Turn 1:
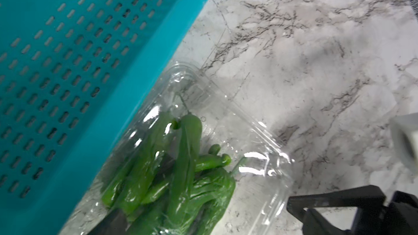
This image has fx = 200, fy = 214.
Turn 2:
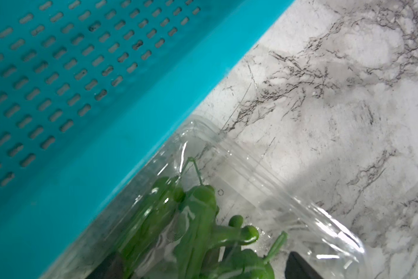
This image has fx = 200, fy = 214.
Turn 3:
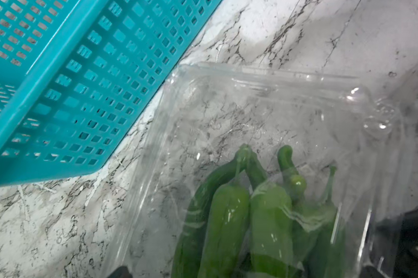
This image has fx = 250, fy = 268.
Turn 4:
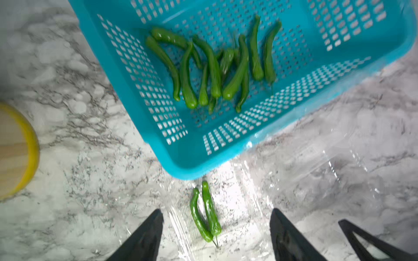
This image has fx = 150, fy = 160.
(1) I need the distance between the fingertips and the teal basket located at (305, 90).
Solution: About 203 millimeters
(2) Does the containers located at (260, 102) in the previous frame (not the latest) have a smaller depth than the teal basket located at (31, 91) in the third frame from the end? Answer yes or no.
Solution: No
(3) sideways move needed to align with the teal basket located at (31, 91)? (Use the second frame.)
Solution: Left by 103 millimeters
